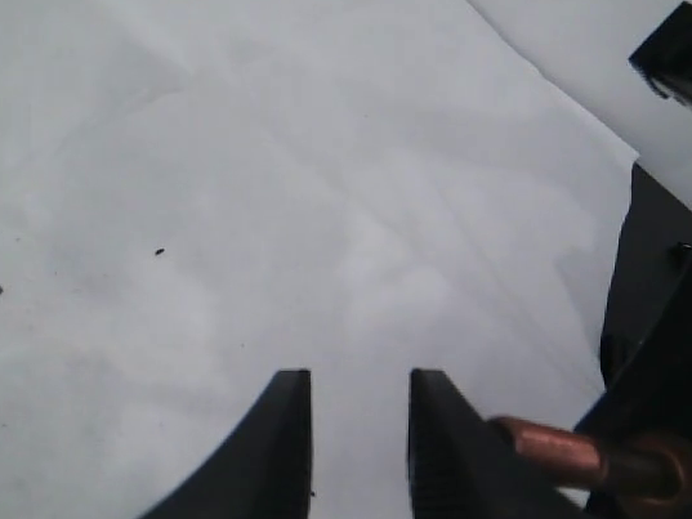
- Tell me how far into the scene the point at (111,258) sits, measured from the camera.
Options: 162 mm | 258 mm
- 258 mm
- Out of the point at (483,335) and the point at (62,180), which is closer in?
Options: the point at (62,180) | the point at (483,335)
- the point at (62,180)
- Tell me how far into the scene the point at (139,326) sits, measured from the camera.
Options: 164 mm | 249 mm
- 249 mm
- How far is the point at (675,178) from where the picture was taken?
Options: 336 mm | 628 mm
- 628 mm
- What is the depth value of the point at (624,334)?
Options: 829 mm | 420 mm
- 420 mm
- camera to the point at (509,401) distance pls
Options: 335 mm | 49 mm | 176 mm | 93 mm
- 335 mm
